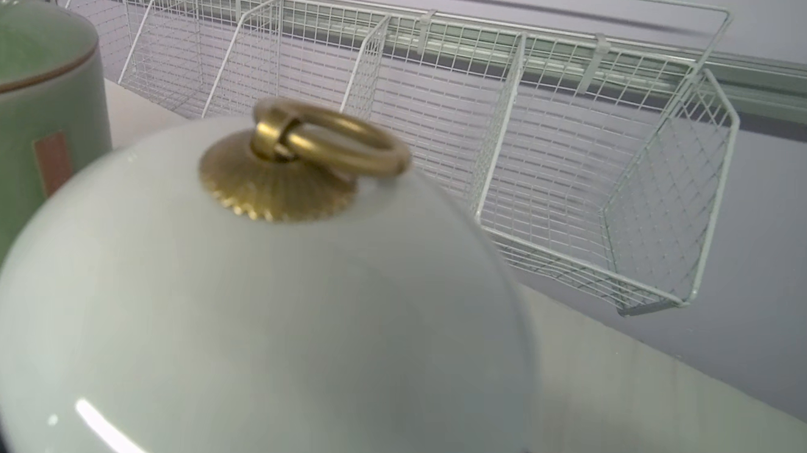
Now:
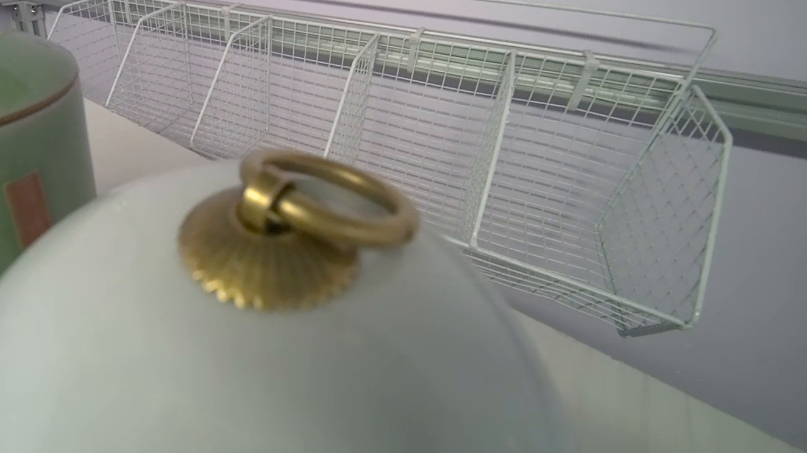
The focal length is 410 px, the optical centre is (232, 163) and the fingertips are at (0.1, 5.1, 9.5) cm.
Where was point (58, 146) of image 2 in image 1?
[81, 109]
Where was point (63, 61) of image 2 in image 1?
[84, 29]
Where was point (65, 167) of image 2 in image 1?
[86, 129]
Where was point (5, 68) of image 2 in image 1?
[33, 33]
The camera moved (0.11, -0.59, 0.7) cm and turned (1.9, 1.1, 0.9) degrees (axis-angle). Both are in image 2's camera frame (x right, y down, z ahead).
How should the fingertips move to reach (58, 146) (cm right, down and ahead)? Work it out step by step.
In image 1: (81, 109)
Lens distortion: small, but non-square pixels can throw off triangulation
Depth ≈ 11.1 cm
Right of the camera = (x − centre x) × depth / focal length = (58 − 232) × 11.1 / 410 = -4.7 cm
Down from the camera = (y − centre y) × depth / focal length = (146 − 163) × 11.1 / 410 = -0.5 cm
Offset = (right, down, depth) − fingertips = (-4.7, -0.5, 11.1) − (0.1, 5.1, 9.5) = (-4.8, -5.6, 1.6) cm
Between the fingers? no
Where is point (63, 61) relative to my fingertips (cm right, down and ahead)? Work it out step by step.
In image 1: (84, 29)
Lens distortion: small, but non-square pixels can throw off triangulation
Depth ≈ 12.2 cm
Right of the camera ≈ -5.1 cm
Down from the camera ≈ -2.9 cm
Offset = (right, down, depth) − fingertips = (-5.1, -2.9, 12.2) − (0.1, 5.1, 9.5) = (-5.2, -8.0, 2.7) cm
Between the fingers? no
